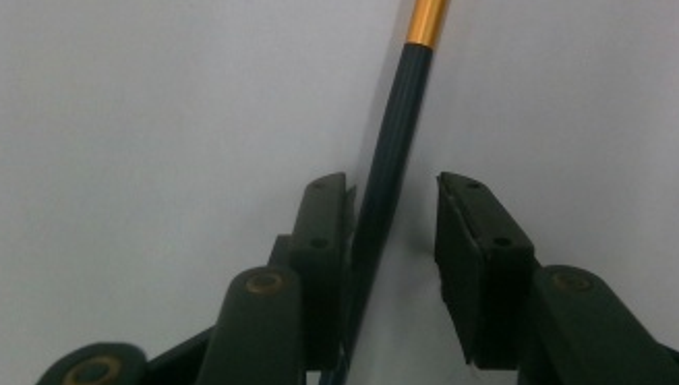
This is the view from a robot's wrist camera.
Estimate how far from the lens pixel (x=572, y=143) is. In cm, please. Pixel (x=572, y=143) sits about 11.2 centimetres away.
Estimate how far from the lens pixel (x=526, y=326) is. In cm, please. Pixel (x=526, y=326) sits about 7.0 centimetres away.
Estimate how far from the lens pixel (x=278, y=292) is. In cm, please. Pixel (x=278, y=292) sits about 6.7 centimetres away.
